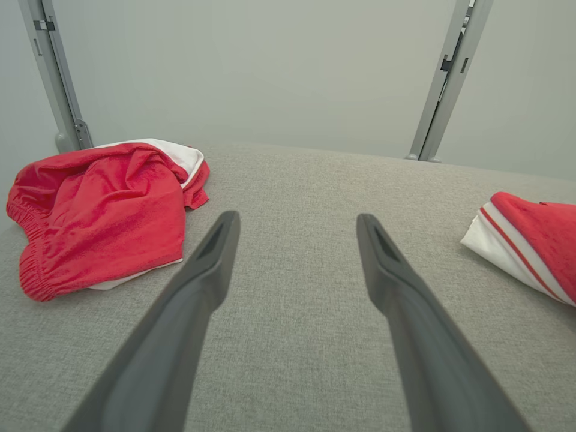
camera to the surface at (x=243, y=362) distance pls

7.5 inches

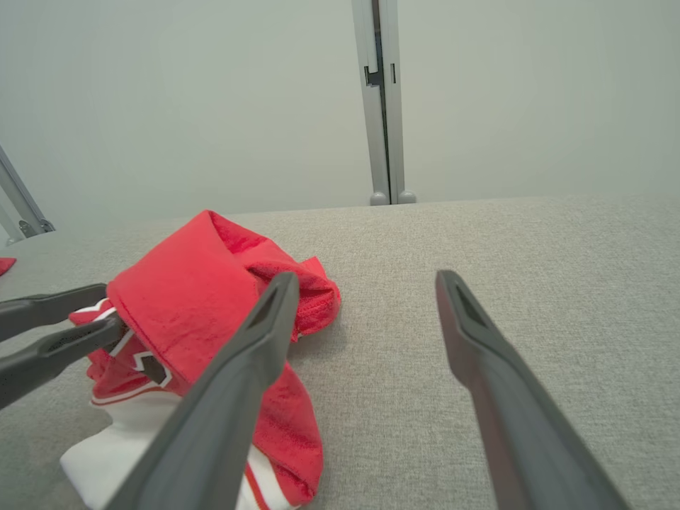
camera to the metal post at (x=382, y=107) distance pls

28.4 inches

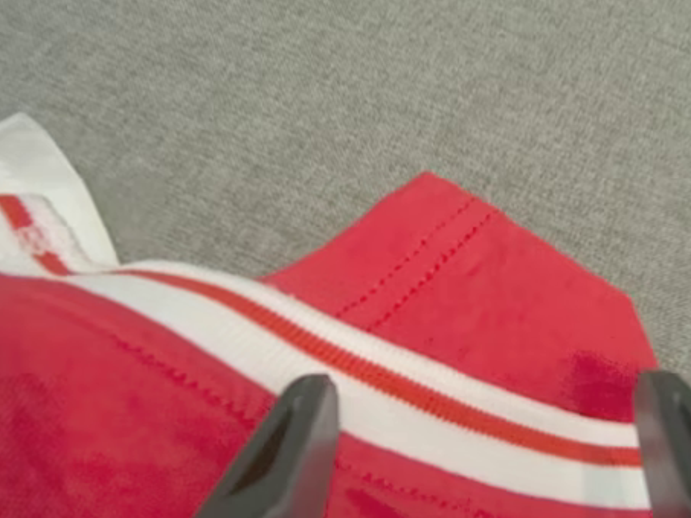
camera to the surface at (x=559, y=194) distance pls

6.7 inches

